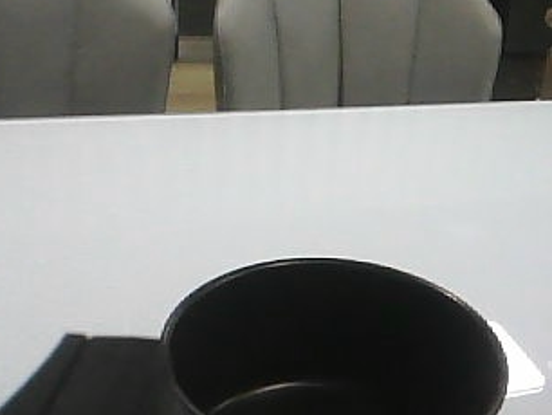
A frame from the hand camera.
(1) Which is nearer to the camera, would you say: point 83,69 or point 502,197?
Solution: point 502,197
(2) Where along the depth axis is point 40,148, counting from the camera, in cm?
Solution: 83.8
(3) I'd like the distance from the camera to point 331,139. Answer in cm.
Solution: 91.3
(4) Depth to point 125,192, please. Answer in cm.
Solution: 77.0
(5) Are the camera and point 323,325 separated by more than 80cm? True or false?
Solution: false
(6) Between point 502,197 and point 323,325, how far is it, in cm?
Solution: 35.8
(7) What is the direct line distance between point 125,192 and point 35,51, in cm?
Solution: 63.4
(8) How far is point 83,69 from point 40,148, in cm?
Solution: 51.4
